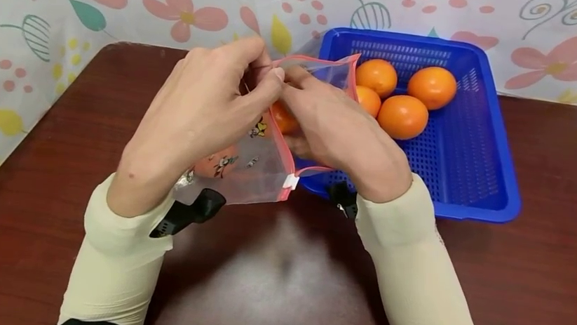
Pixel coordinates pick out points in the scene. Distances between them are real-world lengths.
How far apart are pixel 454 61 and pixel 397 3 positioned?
0.149 meters

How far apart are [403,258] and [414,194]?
66mm

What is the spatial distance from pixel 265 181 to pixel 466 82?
0.418m

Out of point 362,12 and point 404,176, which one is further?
point 362,12

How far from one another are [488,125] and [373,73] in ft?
0.638

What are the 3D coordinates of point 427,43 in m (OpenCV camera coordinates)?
(0.237, -0.225, 0.551)

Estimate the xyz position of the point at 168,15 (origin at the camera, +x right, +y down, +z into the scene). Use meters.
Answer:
(-0.221, -0.299, 0.596)

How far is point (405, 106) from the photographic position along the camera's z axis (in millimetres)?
510

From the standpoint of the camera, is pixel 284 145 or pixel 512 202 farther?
pixel 512 202

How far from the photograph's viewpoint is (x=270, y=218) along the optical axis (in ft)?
1.608

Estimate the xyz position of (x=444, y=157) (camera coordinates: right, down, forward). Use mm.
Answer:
(248, -9, 528)

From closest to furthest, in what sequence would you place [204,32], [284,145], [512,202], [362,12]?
[284,145]
[512,202]
[362,12]
[204,32]

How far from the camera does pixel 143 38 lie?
0.667m

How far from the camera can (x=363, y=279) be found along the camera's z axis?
1.463ft

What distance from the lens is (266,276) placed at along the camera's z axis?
1.444ft

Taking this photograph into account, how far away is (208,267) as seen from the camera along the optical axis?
1.453 ft

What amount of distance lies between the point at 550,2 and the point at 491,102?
6.33 inches

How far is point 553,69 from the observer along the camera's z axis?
1.759 ft

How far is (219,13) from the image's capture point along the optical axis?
1.855 feet

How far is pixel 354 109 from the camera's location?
1.010 feet

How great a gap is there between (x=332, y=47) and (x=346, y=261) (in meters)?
0.369

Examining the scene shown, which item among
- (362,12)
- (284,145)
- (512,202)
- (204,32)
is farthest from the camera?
(204,32)
